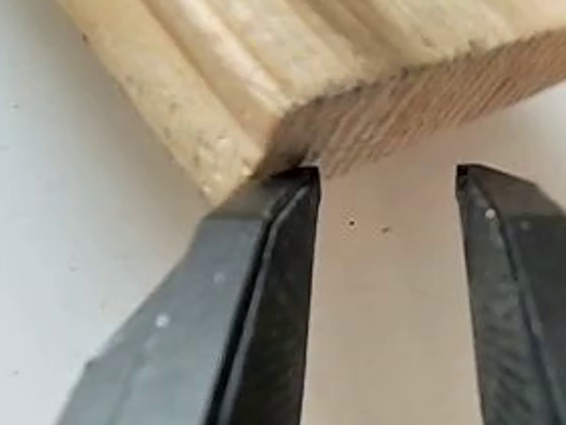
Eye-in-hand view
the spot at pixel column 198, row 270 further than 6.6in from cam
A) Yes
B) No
B)
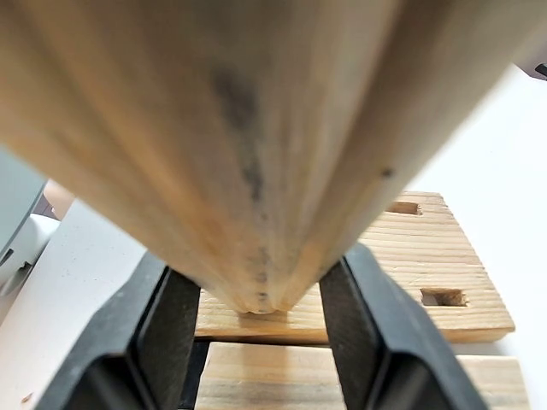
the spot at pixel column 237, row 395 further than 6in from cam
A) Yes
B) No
B)
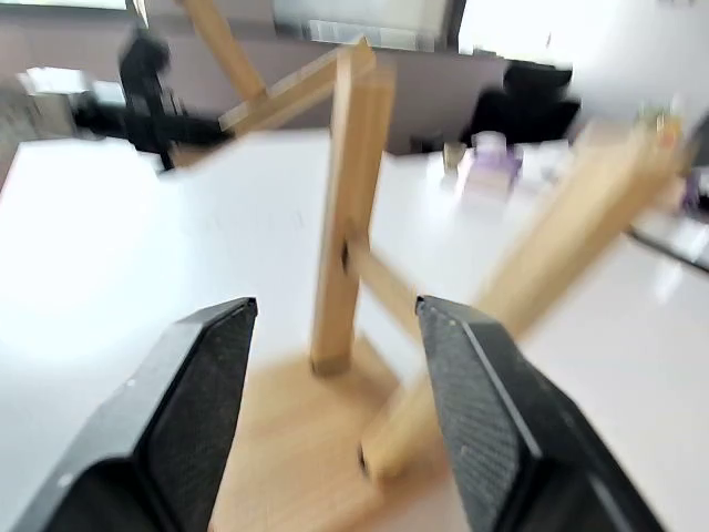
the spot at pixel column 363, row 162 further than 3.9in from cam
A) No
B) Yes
B)
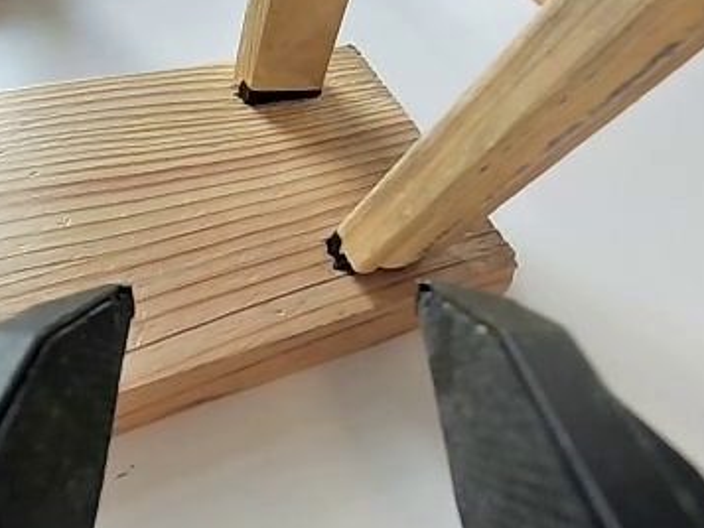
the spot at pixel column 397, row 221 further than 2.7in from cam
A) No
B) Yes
B)
